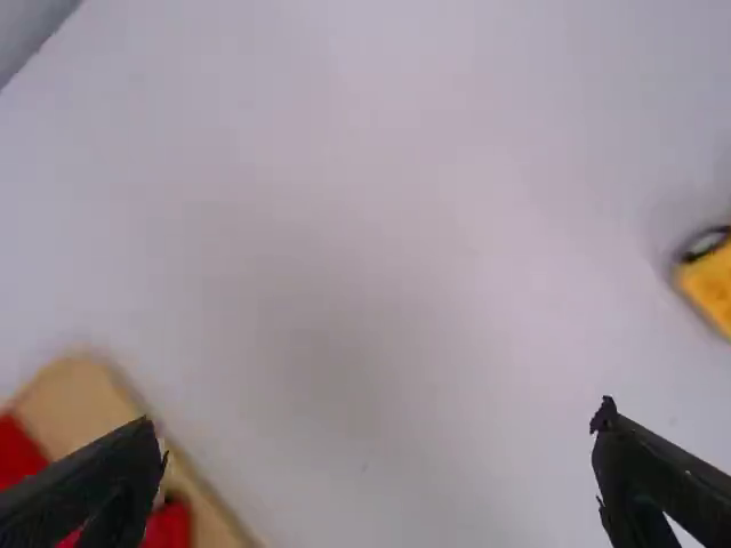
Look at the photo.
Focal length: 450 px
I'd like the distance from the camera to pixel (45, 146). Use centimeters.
29.5cm.
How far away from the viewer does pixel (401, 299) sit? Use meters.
0.266m.
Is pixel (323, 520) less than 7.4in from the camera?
No.
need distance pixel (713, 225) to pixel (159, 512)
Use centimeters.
35.6cm.
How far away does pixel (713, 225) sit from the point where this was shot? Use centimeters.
24.3cm.
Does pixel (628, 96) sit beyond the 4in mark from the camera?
Yes.
